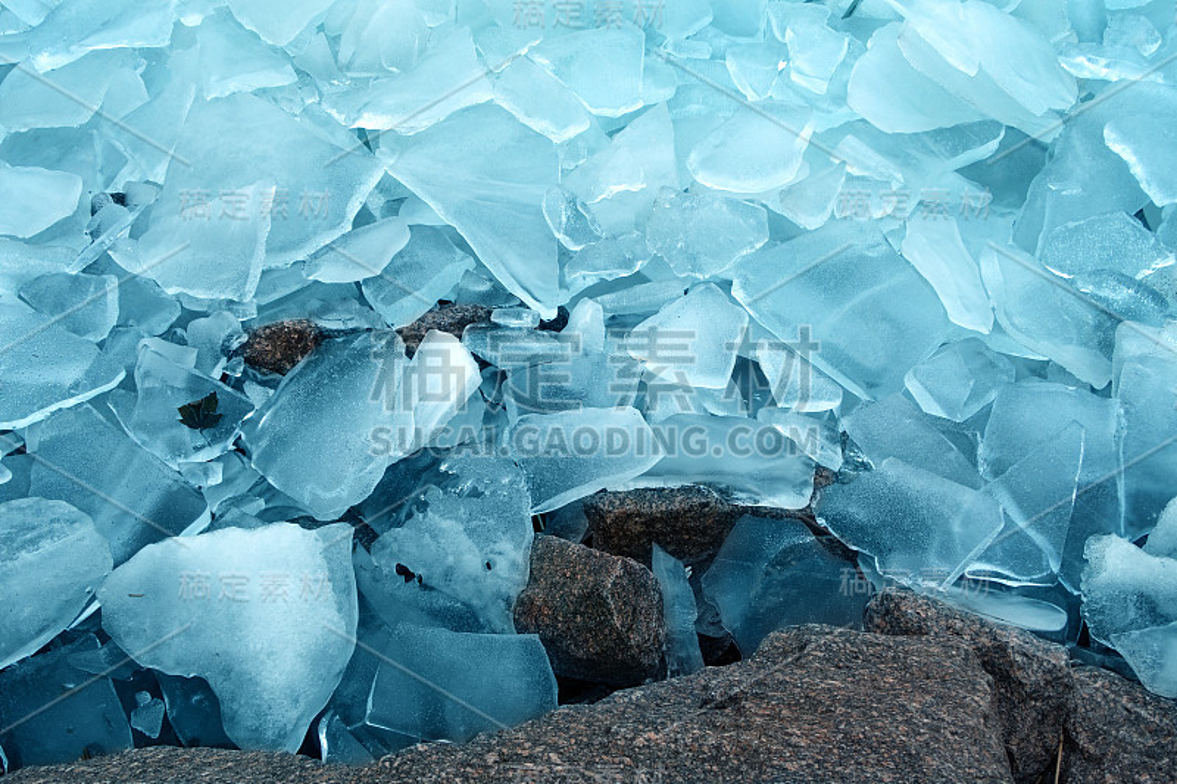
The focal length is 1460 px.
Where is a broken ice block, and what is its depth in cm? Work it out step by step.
Position in the image: (243, 622)
Edge pixels: (105, 584), (352, 649)
Size in pixels = √((352 - 105)² + (649 - 584)²) = 255 px
Actual size ≈ 37.8 cm
Distance from the camera = focal length × actual size / size in pixels = 1460 × 37.8 / 255 = 216.4 cm
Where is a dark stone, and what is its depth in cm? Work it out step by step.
Position in the image: (593, 614)
Edge pixels: (531, 558), (658, 670)
Size in pixels = √((658 - 531)² + (670 - 558)²) = 169 px
Actual size ≈ 25.2 cm
Distance from the camera = focal length × actual size / size in pixels = 1460 × 25.2 / 169 = 217.7 cm
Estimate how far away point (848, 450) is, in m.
2.475
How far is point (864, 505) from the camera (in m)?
2.319
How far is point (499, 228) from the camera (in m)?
2.541
